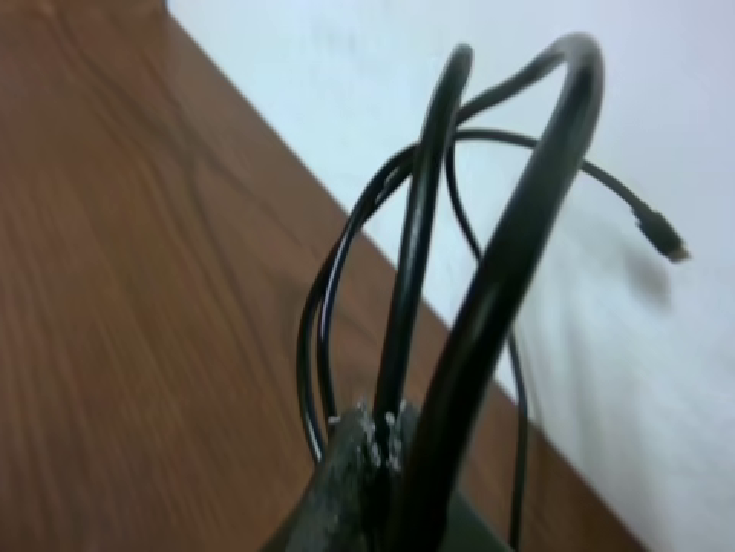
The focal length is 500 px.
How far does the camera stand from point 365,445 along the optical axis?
7.6 cm

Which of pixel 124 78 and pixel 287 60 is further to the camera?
pixel 124 78

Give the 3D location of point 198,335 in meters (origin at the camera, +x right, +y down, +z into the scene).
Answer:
(-0.119, 0.042, 0.351)

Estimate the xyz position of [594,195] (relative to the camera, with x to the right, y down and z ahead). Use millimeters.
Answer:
(127, -45, 276)

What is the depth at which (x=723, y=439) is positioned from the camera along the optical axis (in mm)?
259

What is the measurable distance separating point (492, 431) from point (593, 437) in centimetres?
6.6

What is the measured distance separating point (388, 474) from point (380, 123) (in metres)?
0.364

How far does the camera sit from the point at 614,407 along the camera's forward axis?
1.004 ft

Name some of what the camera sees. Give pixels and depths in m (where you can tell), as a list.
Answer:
- cables (415, 261)
- table (71, 276): 0.360 m

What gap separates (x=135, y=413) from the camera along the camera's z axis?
0.304 m

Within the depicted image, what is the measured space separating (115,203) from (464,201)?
0.289 meters

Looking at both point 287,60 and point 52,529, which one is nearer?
point 52,529

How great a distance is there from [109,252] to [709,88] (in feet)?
1.288

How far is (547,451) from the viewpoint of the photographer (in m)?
0.350

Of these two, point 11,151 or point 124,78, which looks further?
point 124,78

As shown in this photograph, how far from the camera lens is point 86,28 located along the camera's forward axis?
1.973ft

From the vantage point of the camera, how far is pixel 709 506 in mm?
276

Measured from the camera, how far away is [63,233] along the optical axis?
0.384 m
